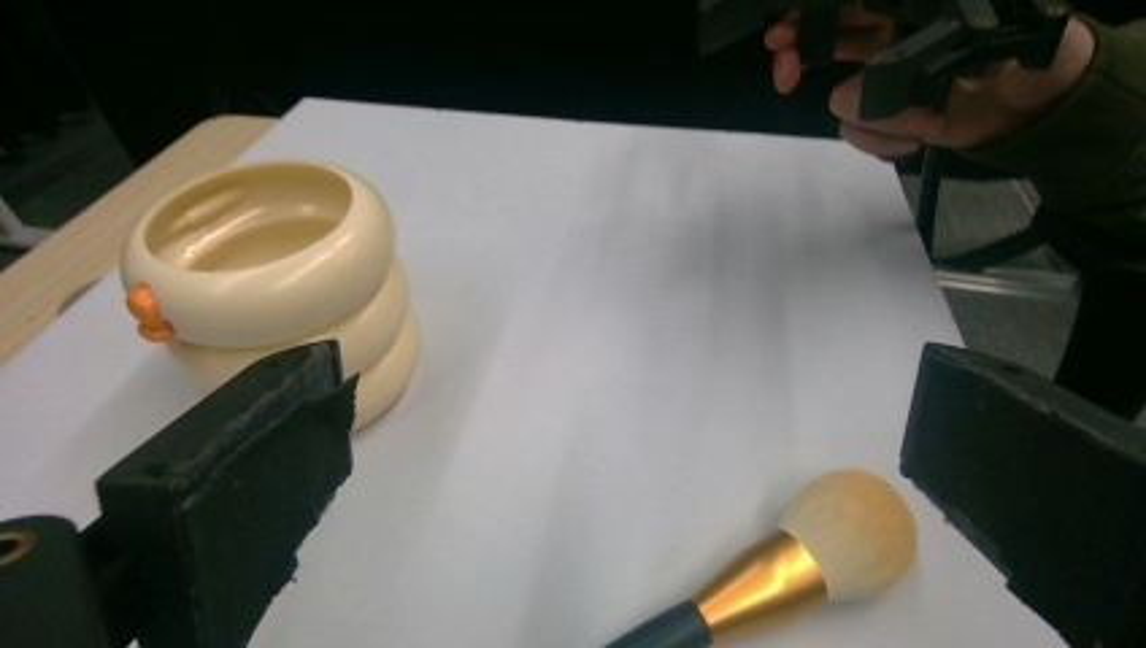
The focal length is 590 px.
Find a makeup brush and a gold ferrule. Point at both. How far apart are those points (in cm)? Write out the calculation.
Makeup brush: at (836, 554), depth ≈ 21.1 cm
Gold ferrule: at (768, 587), depth ≈ 20.9 cm
Difference in the image plane ≈ 2.7 cm
Depth difference = 21.1 - 20.9 = 0.2 cm
Total distance = √(difference in the image plane² + depth difference²) = √(2.7² + 0.2²) = 2.7 cm
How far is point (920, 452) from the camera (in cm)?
8.7
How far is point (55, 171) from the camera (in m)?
1.69
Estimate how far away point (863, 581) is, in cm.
21.0
